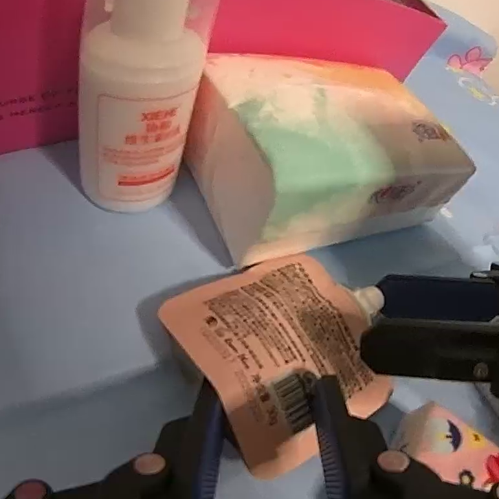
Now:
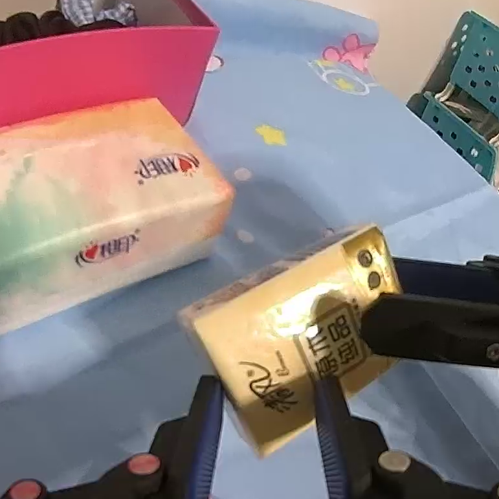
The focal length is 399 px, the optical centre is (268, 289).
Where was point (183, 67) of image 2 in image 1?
[411, 50]
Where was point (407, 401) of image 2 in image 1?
out of view
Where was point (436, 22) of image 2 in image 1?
out of view
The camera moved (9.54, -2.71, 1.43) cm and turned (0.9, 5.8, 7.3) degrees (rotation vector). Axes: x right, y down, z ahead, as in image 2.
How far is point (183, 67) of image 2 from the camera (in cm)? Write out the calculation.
Match in image 1: (411, 50)
Lens distortion: too large to triangulate
Depth ~ 19.6 cm
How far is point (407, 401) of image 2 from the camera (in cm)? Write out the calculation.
Match in image 1: out of view, so can't triangulate
Depth ~ 20.4 cm
